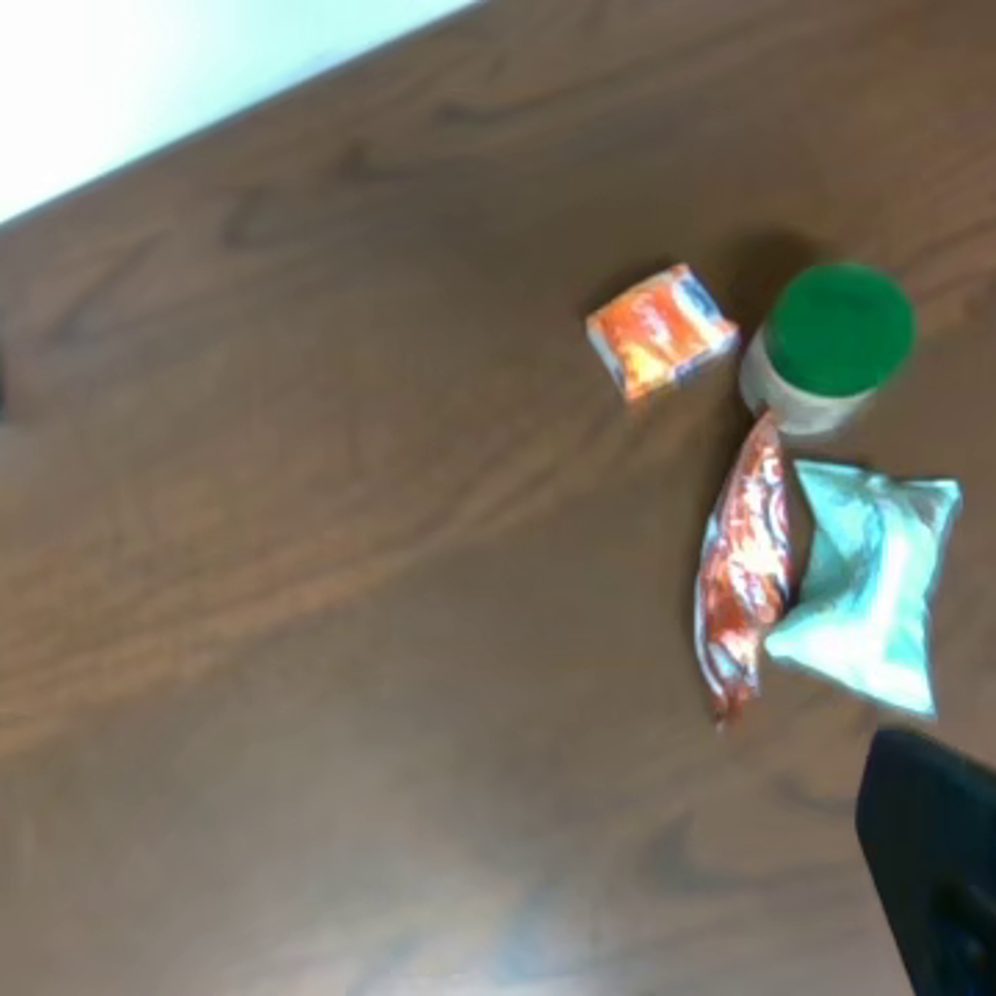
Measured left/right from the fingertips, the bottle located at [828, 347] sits 22.1 cm right.
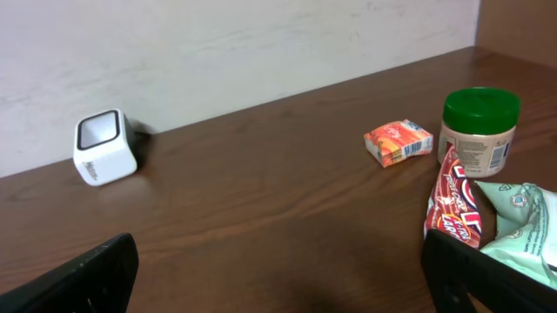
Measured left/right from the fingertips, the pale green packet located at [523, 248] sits 18.4 cm right.
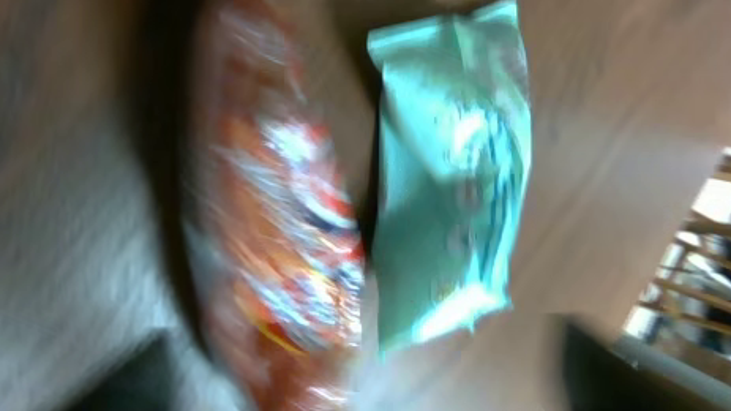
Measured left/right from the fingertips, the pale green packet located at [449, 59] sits 3.0 cm right.
